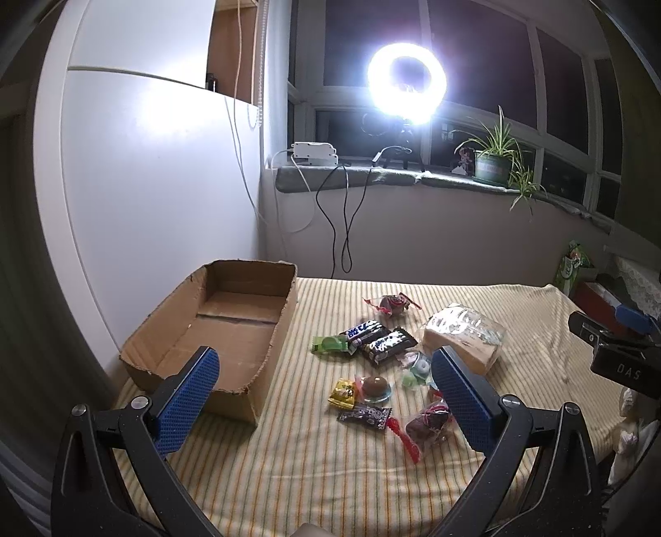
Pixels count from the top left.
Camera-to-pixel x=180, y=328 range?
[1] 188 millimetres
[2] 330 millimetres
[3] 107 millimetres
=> 2
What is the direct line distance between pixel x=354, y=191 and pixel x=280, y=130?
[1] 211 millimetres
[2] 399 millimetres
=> 2
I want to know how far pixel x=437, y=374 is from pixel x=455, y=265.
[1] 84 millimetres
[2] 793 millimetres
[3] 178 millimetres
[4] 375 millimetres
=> 2
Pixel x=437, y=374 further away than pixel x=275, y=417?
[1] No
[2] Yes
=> 1
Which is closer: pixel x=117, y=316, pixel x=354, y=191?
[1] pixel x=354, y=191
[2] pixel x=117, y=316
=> 2
